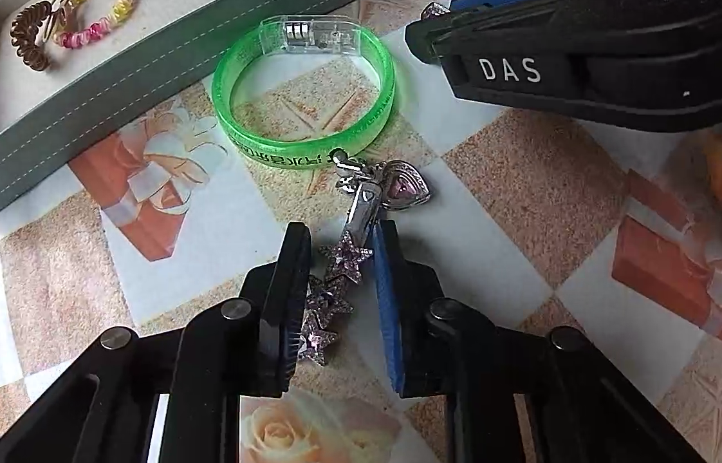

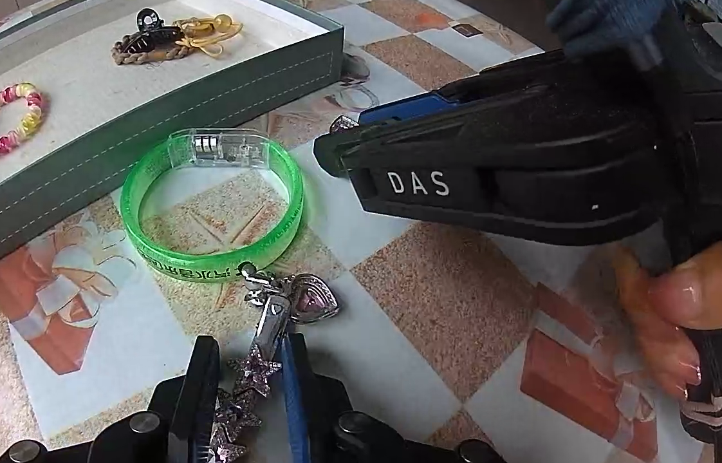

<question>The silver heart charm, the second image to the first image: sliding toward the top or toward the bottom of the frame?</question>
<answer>toward the top</answer>
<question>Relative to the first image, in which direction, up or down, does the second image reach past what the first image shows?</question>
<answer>up</answer>
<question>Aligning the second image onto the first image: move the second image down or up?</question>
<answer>up</answer>
